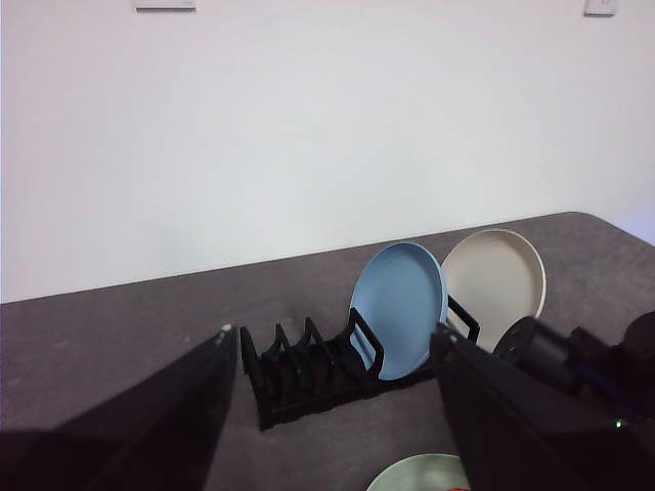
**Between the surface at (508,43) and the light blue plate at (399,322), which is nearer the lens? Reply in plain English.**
The light blue plate at (399,322) is nearer.

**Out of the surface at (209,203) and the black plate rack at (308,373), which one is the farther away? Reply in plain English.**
The surface at (209,203) is the farther one.

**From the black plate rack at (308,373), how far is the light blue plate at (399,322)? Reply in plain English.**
approx 150mm

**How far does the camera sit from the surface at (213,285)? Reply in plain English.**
The depth is 878mm.

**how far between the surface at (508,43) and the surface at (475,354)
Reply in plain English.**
Roughly 965mm.

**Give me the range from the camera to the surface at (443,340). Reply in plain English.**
I'd estimate 122mm.

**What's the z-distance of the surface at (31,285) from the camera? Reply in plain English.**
Depth: 824mm.

